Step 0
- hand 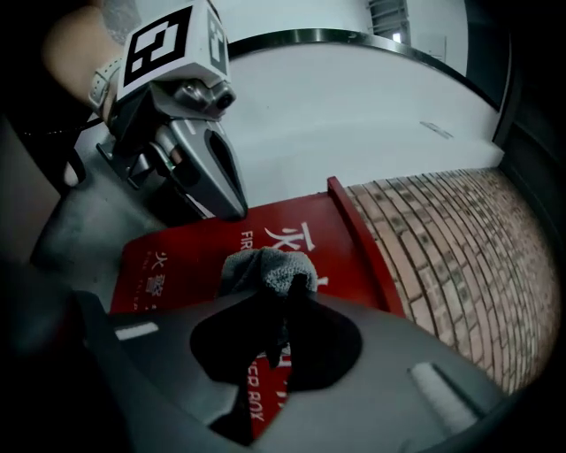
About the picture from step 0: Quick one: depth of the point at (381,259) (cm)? 12.2 centimetres.
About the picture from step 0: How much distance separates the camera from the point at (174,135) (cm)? 6.7 centimetres.
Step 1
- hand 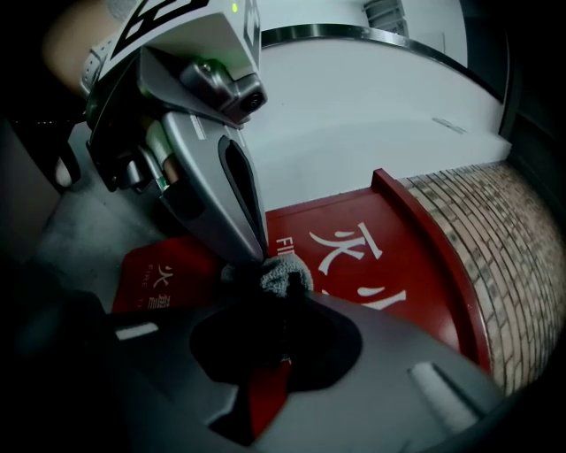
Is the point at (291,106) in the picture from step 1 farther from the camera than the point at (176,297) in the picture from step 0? Yes.
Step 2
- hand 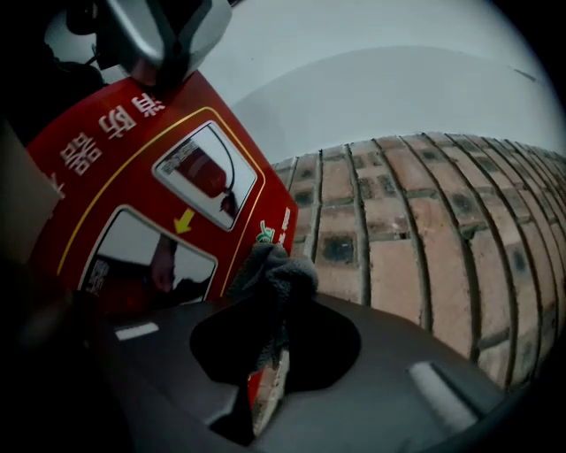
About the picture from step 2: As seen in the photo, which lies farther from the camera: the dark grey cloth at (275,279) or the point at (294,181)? The point at (294,181).
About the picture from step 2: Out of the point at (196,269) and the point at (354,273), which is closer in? The point at (196,269).
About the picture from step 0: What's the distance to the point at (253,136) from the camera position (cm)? 42.9 centimetres.
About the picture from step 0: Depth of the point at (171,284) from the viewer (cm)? 16.7 centimetres.
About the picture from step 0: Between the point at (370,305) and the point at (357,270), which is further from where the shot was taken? The point at (357,270).
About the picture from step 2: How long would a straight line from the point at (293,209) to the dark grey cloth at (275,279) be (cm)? 9.9 centimetres.
